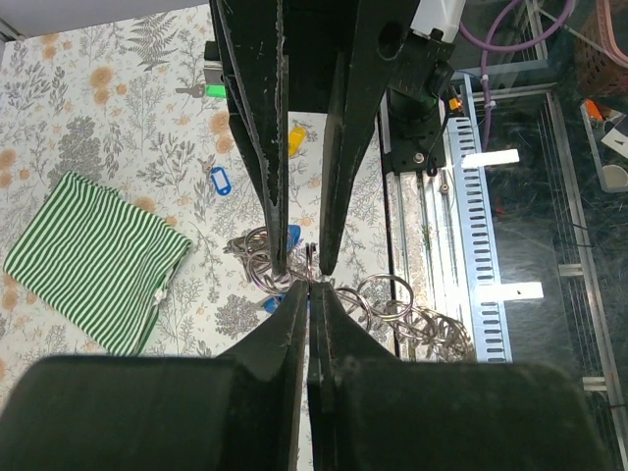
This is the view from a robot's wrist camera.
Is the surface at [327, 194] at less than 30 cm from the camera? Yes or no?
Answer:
Yes.
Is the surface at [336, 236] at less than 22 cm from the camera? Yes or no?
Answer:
Yes.
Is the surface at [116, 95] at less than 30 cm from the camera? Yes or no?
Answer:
No.
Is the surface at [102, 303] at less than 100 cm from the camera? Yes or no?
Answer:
Yes.
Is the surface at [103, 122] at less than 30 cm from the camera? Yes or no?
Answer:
No.
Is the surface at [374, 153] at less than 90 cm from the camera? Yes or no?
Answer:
Yes.
